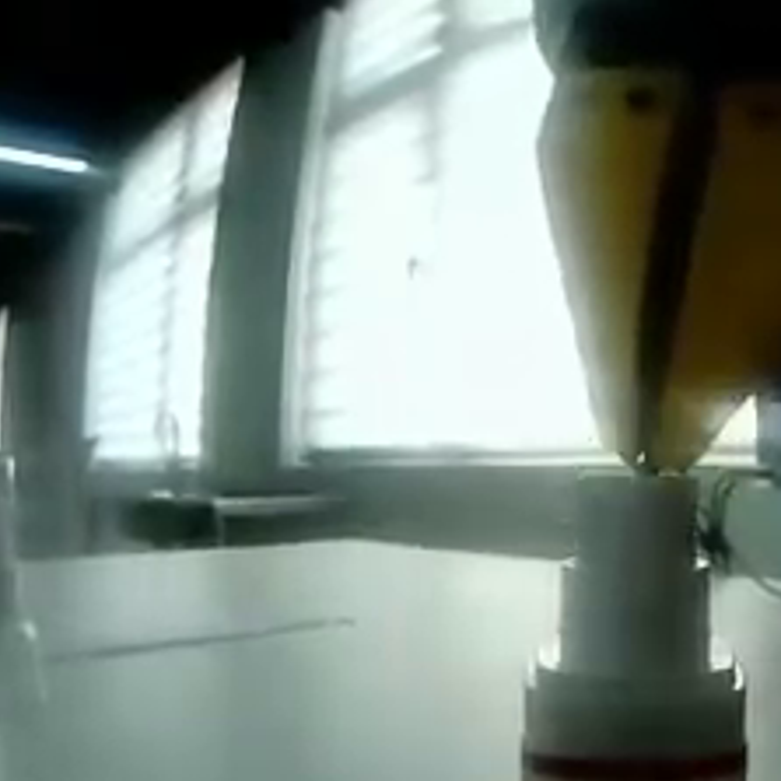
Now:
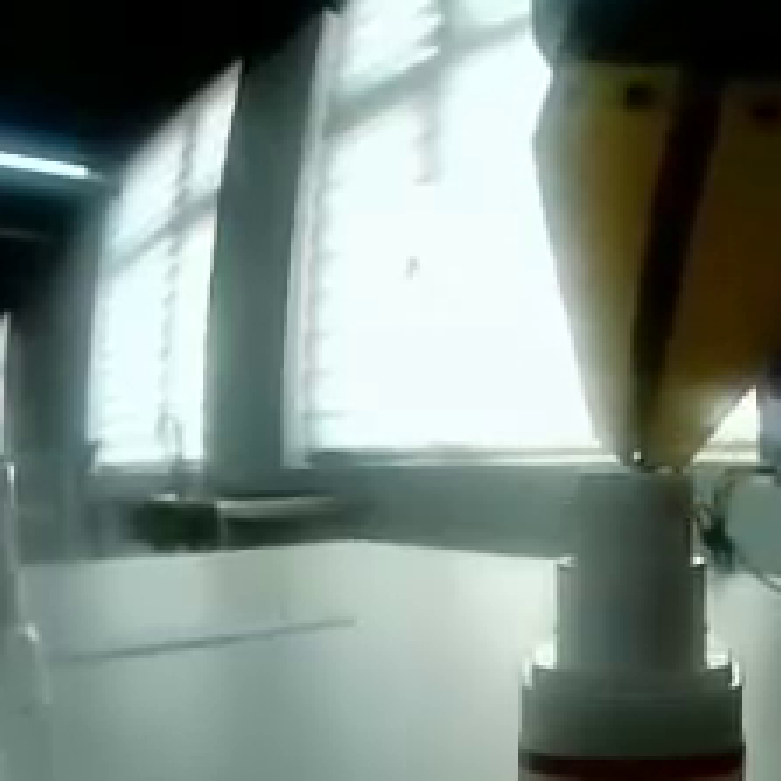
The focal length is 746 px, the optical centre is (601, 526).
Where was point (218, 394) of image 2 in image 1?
[217, 391]
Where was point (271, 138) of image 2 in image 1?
[272, 136]
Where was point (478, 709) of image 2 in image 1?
[479, 709]
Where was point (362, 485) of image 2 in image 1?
[361, 484]
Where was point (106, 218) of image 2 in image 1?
[106, 215]
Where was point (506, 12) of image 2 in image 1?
[507, 13]
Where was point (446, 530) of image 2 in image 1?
[444, 530]
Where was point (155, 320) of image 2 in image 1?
[154, 316]
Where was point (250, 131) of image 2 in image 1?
[251, 129]
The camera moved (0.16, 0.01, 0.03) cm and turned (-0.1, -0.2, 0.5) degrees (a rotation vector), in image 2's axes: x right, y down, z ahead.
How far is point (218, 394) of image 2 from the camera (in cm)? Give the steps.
Match in image 1: (217, 391)
Lens distortion: too large to triangulate
Depth by eye ≈ 245.0 cm
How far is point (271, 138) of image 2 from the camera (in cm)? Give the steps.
Match in image 1: (272, 136)
Lens distortion: too large to triangulate
Depth by eye ≈ 231.9 cm
